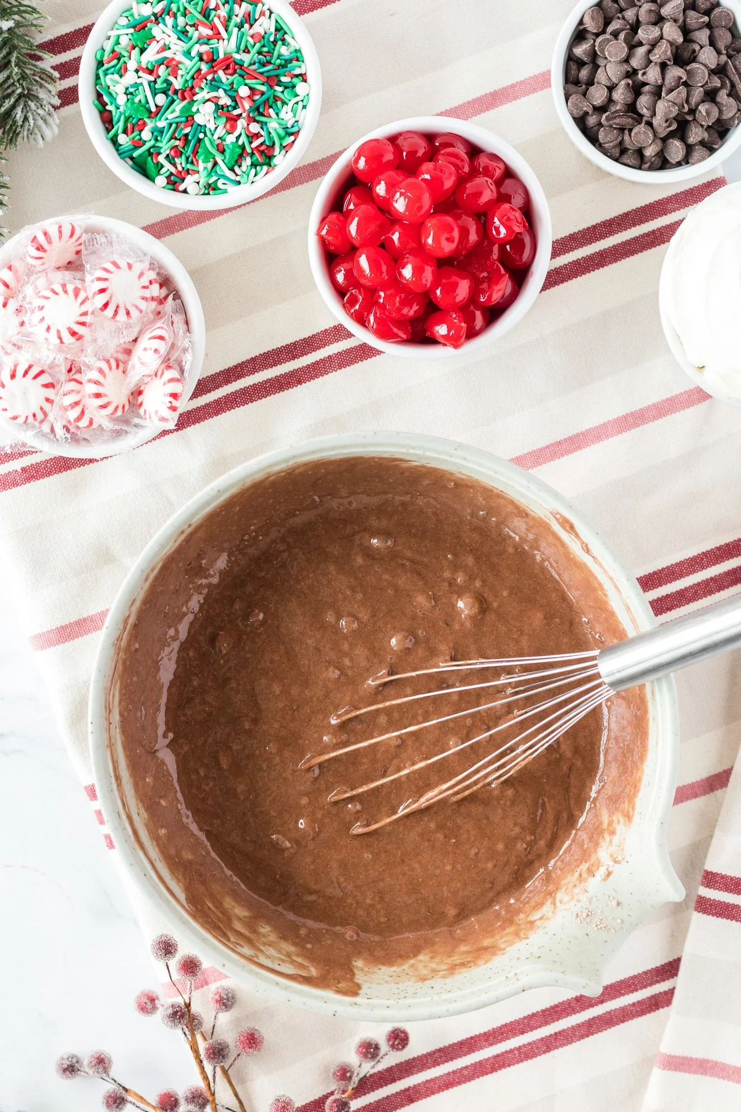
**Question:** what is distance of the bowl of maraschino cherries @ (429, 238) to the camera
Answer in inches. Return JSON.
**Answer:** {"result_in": 20.3}

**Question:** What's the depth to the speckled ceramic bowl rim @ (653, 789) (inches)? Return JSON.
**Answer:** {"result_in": 19.9}

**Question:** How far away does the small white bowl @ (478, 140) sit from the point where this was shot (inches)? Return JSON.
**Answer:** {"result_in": 21.1}

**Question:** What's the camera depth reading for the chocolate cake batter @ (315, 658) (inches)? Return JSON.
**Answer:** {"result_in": 21.6}

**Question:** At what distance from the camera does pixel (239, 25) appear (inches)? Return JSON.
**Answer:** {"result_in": 21.2}

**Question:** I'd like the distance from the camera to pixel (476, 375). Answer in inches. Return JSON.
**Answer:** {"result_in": 22.3}

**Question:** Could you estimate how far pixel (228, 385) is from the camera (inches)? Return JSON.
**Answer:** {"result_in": 22.2}

